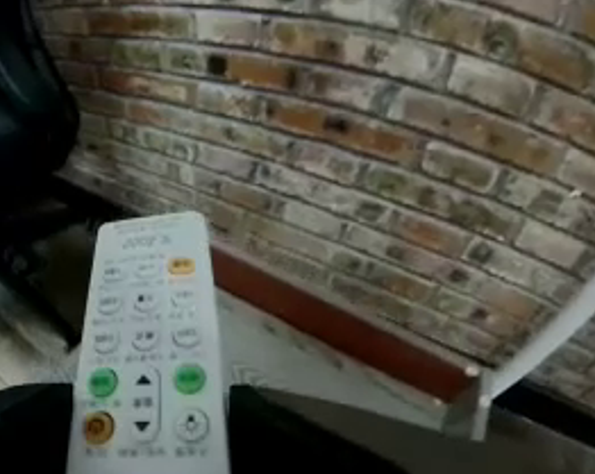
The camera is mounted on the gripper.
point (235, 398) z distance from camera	9 centimeters.
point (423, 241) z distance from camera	59 centimeters.
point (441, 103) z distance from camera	46 centimeters.
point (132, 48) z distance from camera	52 centimeters.
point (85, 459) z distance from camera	7 centimeters.
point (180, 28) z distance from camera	48 centimeters.
